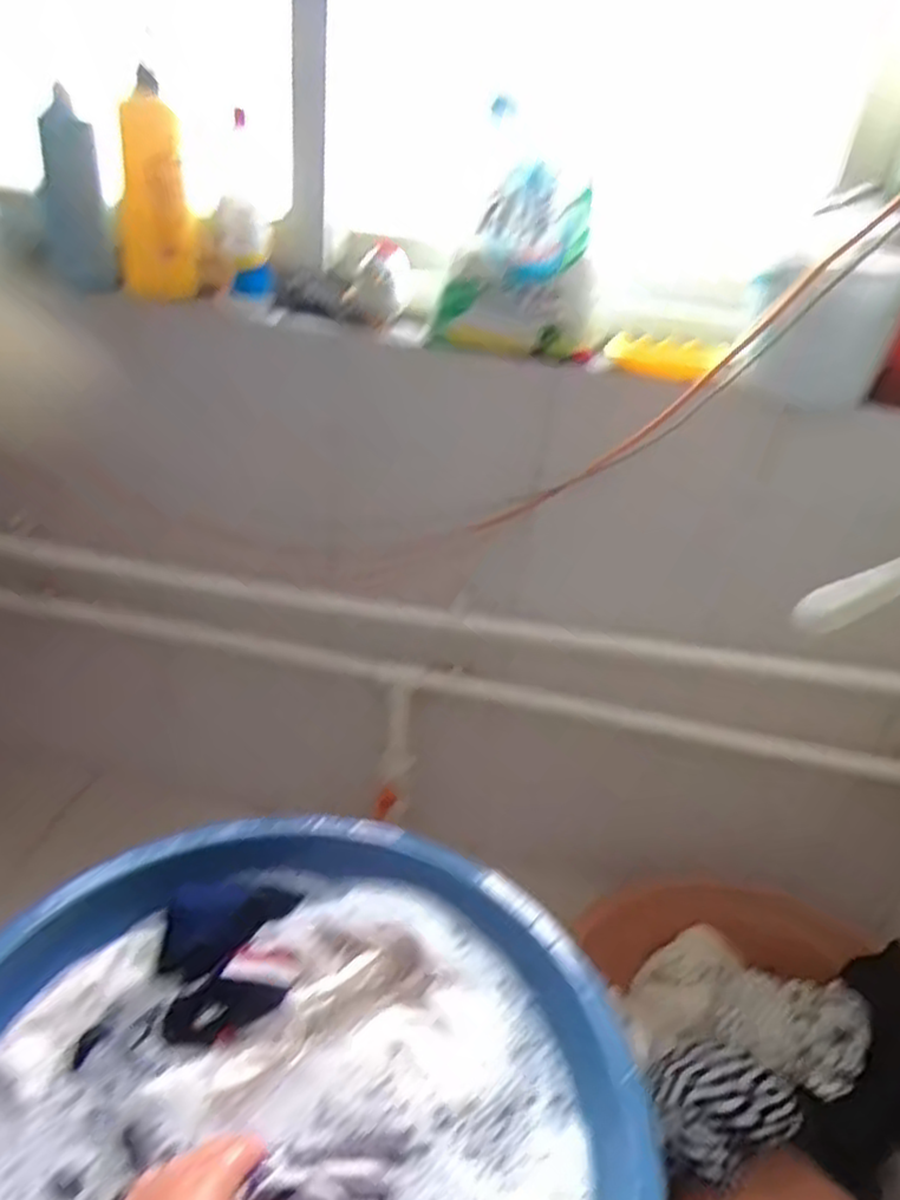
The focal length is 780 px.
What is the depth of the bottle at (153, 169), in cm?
89.3
